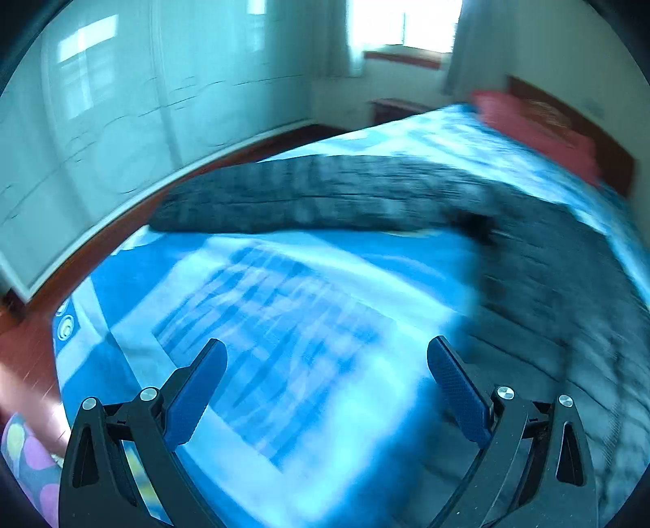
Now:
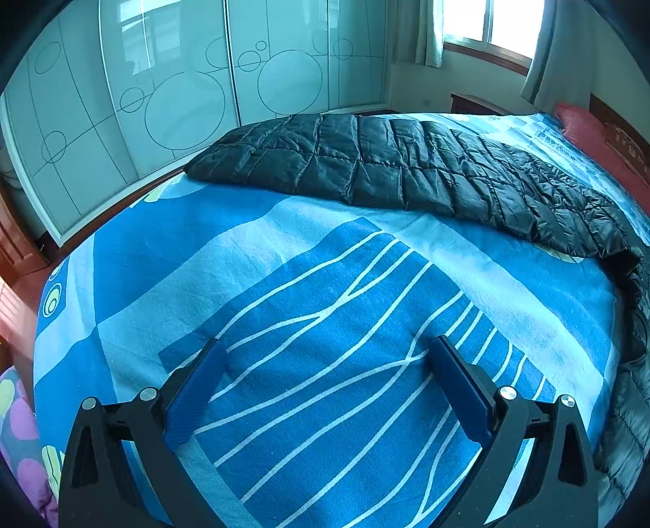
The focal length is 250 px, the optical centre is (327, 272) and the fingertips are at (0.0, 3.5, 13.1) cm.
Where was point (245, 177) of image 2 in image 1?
[187, 226]
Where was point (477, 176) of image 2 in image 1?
[335, 195]
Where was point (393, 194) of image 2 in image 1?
[277, 221]
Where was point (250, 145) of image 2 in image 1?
[188, 203]
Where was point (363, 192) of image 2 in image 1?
[258, 224]
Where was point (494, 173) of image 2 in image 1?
[351, 188]
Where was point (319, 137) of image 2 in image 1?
[233, 189]
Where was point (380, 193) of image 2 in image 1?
[269, 222]
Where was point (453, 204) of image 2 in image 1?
[312, 220]
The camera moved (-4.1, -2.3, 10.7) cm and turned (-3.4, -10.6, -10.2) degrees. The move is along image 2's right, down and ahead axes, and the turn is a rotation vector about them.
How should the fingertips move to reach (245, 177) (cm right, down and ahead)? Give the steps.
In image 1: (187, 226)
Lens distortion: too large to triangulate
Estimated depth ≈ 16.8 cm
Right of the camera ≈ -6.1 cm
Down from the camera ≈ -7.0 cm
Offset = (right, down, depth) - fingertips = (-6.1, -7.0, 16.8) - (0.0, 3.5, 13.1) = (-6.1, -10.5, 3.7) cm
Is that point where the fingertips would close? no
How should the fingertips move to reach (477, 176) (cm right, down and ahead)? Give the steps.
In image 1: (335, 195)
Lens distortion: too large to triangulate
Estimated depth ≈ 16.3 cm
Right of the camera ≈ 12.0 cm
Down from the camera ≈ -7.7 cm
Offset = (right, down, depth) - fingertips = (12.0, -7.7, 16.3) - (0.0, 3.5, 13.1) = (12.0, -11.2, 3.2) cm
Is that point where the fingertips would close? no
